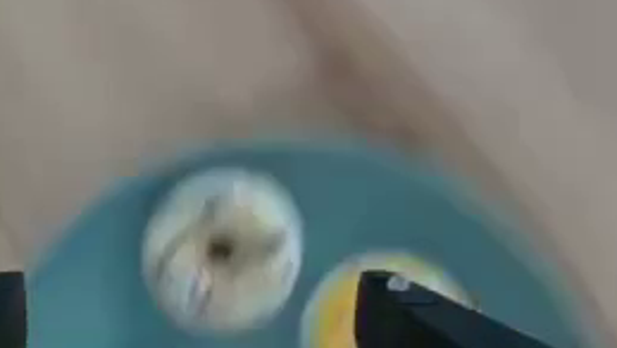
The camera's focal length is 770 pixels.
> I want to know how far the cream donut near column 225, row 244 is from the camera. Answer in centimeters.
The depth is 23.8 centimeters.
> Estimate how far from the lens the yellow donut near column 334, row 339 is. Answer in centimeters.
Maybe 23.7 centimeters.
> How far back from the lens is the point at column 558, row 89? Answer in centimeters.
Roughly 26.7 centimeters.
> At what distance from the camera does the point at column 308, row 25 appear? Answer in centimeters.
Somewhere near 26.4 centimeters.
